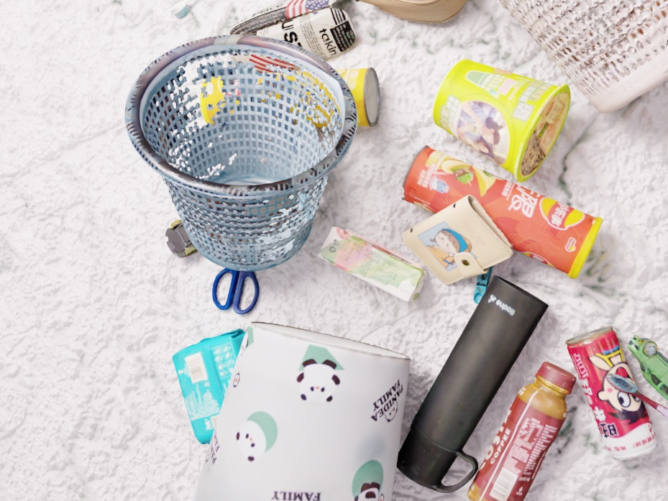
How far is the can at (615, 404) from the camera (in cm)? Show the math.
Edge pixels: (588, 332), (637, 458)
Physical size across the view: about 14.4 cm
Apparent size = sqrt((637 - 588)^2 + (458 - 332)^2) = 135 px
Focal length: about 660 px
Depth = focal length * physical size / apparent size = 660 * 14.4 / 135 = 70.4 cm
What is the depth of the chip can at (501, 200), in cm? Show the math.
Edge pixels: (406, 173), (590, 249)
Physical size across the view: about 22.2 cm
Apparent size = sqrt((590 - 406)^2 + (249 - 173)^2) = 199 px
Depth = focal length * physical size / apparent size = 660 * 22.2 / 199 = 73.6 cm
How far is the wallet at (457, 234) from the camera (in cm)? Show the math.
Edge pixels: (422, 262), (493, 221)
Physical size across the view: about 9.1 cm
Apparent size = sqrt((493 - 422)^2 + (262 - 221)^2) = 82 px
Depth = focal length * physical size / apparent size = 660 * 9.1 / 82 = 73.2 cm
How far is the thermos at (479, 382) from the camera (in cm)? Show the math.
Edge pixels: (514, 283), (425, 487)
Physical size across the view: about 24.8 cm
Apparent size = sqrt((514 - 425)^2 + (487 - 283)^2) = 223 px
Depth = focal length * physical size / apparent size = 660 * 24.8 / 223 = 73.4 cm
